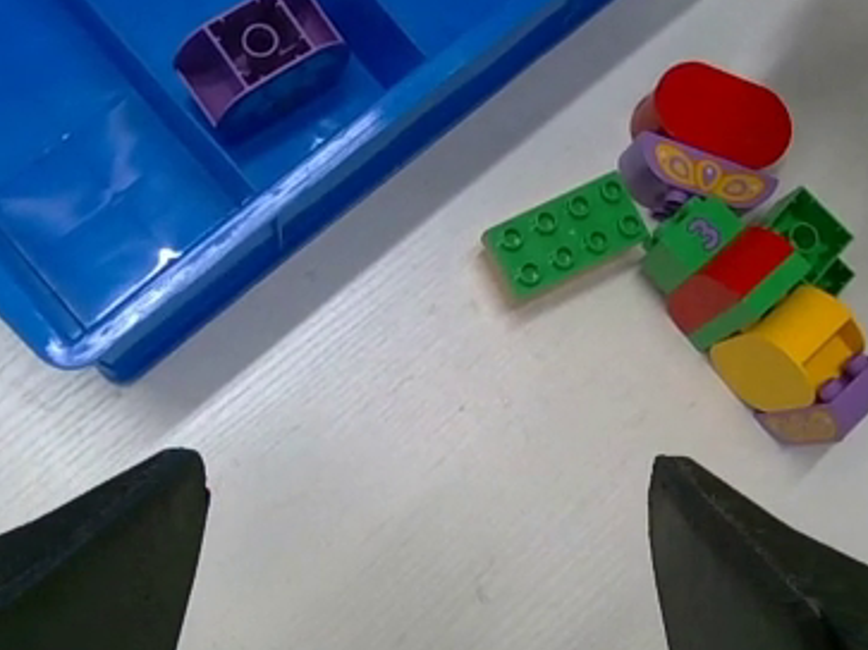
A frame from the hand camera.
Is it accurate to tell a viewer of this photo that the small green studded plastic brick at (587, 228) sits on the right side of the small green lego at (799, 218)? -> No
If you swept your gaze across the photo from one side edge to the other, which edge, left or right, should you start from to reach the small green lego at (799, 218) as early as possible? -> Right
